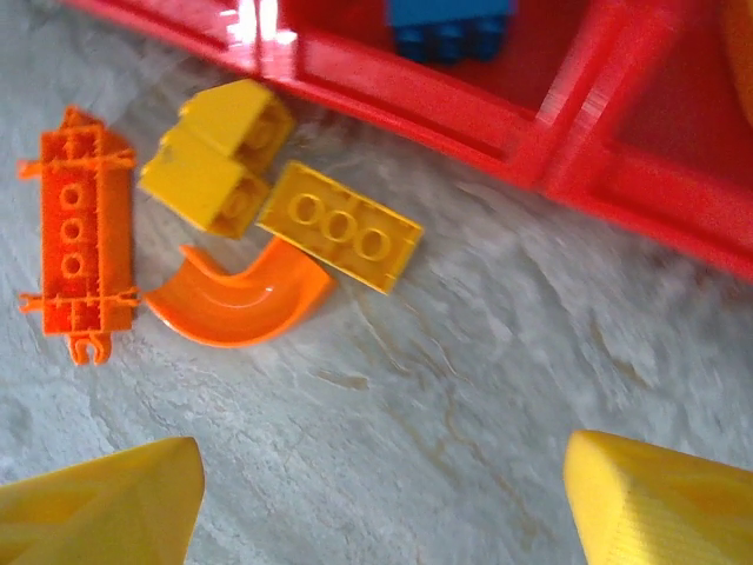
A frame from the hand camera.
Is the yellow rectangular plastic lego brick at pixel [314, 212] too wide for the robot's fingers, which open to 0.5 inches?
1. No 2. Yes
2.
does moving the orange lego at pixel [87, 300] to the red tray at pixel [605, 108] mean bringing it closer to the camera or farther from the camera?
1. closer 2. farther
1.
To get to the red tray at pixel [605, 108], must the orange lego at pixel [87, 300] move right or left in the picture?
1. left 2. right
2.
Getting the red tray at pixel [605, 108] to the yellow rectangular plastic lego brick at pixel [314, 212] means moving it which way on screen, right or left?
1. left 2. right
1.
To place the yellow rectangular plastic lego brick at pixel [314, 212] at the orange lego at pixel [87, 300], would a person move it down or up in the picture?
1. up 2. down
2.
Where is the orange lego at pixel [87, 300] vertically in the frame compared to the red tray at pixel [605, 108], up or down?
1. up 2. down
2.
